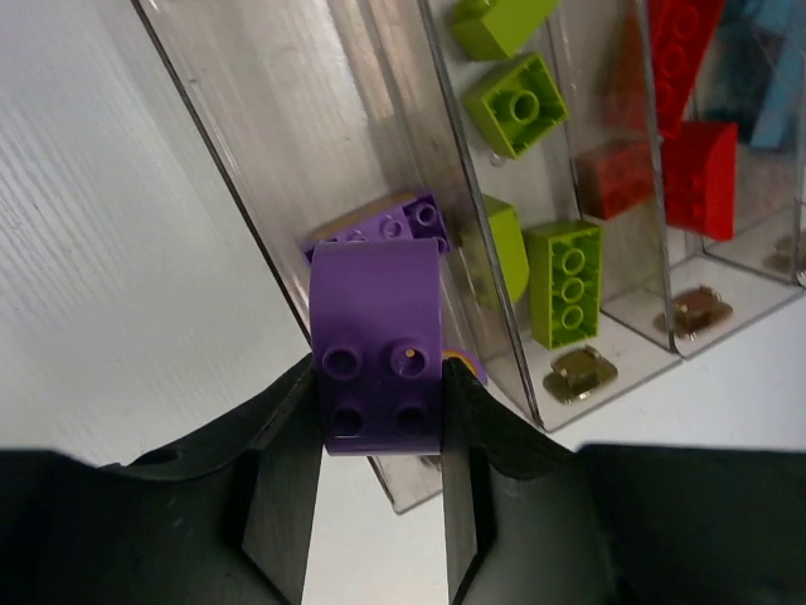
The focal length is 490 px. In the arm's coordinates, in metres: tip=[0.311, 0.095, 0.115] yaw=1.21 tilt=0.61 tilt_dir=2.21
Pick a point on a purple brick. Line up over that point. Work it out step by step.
Purple brick: pixel (378, 330)
Going straight down, the gripper lands at: (379, 366)
Offset right in the picture ≈ -0.007 m
Offset up in the picture ≈ 0.021 m
Picture right, in the arm's axes = (cos(yaw), sin(yaw)) = (cos(1.21), sin(1.21)) = (0.353, 0.936)
Picture up, in the arm's axes = (-sin(yaw), cos(yaw)) = (-0.936, 0.353)
Move = offset right × picture right + offset up × picture up = -0.007 × (0.353, 0.936) + 0.021 × (-0.936, 0.353) = (-0.022, 0.001) m
New position = tip + move = (0.311, 0.095) + (-0.022, 0.001) = (0.289, 0.096) m
Distance to move = √((-0.022)² + 0.001²) = 0.022 m
Already lined up (within 0.02 m)? 0.022 ≥ 0.02, so no
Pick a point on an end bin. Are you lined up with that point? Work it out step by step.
End bin: pixel (283, 164)
Going straight down, the gripper lands at: (379, 366)
Offset right in the picture ≈ -0.010 m
Offset up in the picture ≈ 0.051 m
Picture right, in the arm's axes = (cos(yaw), sin(yaw)) = (cos(1.21), sin(1.21)) = (0.353, 0.936)
Picture up, in the arm's axes = (-sin(yaw), cos(yaw)) = (-0.936, 0.353)
Move = offset right × picture right + offset up × picture up = -0.010 × (0.353, 0.936) + 0.051 × (-0.936, 0.353) = (-0.051, 0.009) m
New position = tip + move = (0.311, 0.095) + (-0.051, 0.009) = (0.260, 0.104) m
Distance to move = √((-0.051)² + 0.009²) = 0.052 m
Lined up (within 0.02 m)? 0.052 ≥ 0.02, so no
